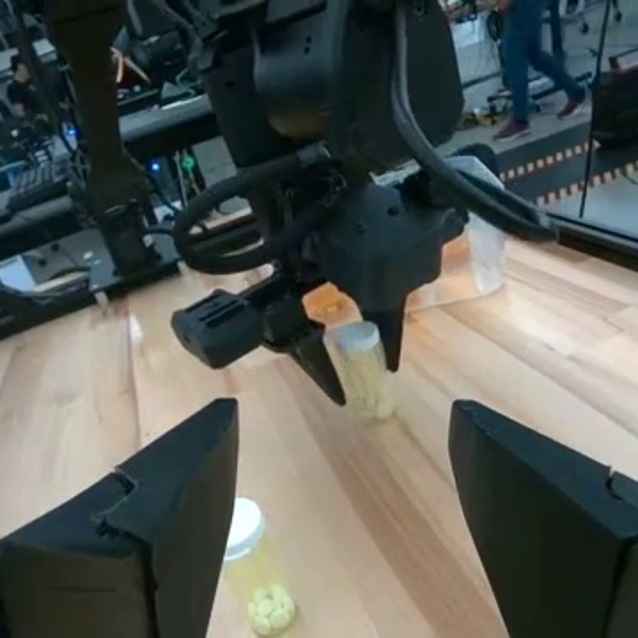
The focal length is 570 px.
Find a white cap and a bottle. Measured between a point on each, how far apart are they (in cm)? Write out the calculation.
White cap: pixel (248, 521), depth ≈ 23.5 cm
Bottle: pixel (252, 569), depth ≈ 23.8 cm
Offset across the image ≈ 2.1 cm
Depth offset = 23.8 - 23.5 = 0.3 cm
Distance = sqrt(offset across the image^2 + depth offset^2) = sqrt(2.1^2 + 0.3^2) = 2.1 cm
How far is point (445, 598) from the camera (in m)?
0.248
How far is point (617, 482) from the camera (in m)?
0.071
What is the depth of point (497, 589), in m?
0.088
